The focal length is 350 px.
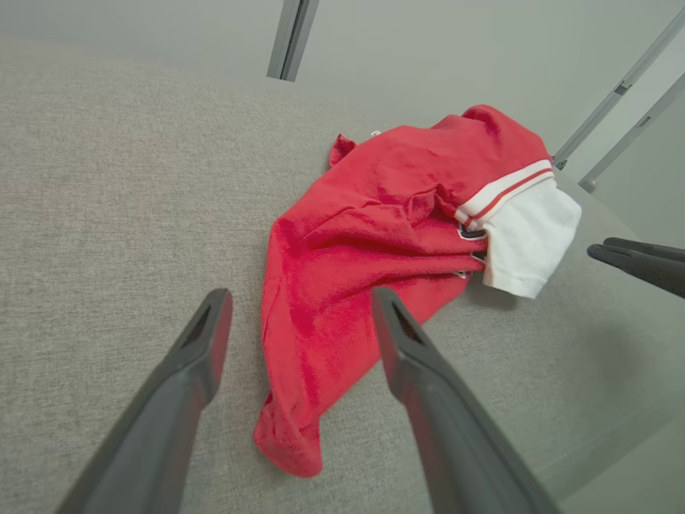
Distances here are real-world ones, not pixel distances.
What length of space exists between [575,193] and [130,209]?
615 millimetres

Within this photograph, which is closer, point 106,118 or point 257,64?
point 106,118

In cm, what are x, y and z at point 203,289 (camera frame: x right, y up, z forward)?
(-7.2, -1.7, 18.0)

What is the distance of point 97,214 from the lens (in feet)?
0.591

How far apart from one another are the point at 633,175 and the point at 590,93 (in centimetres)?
27.4

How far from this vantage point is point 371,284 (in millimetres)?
206

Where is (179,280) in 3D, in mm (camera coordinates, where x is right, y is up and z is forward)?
(-84, -12, 177)

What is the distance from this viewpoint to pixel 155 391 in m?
0.068

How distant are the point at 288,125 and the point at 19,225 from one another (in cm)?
22.8

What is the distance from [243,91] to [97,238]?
24.3 centimetres

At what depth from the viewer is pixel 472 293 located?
27.3 centimetres

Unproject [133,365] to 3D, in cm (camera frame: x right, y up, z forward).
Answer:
(-9.0, -4.7, 14.6)

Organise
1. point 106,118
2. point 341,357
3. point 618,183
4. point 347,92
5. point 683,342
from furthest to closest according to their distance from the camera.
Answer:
point 618,183
point 347,92
point 683,342
point 106,118
point 341,357

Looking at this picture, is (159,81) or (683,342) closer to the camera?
(159,81)

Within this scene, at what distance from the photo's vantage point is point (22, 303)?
13.9 cm

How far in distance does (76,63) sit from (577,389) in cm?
47.6

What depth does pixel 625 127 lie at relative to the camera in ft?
3.658

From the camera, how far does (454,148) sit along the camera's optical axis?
0.932ft

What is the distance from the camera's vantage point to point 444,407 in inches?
2.82

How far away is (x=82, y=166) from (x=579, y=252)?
0.457m

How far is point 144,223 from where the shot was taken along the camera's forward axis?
189 mm

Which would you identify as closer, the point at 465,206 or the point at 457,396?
the point at 457,396

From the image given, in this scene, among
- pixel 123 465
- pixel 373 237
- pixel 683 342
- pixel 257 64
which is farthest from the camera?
pixel 257 64
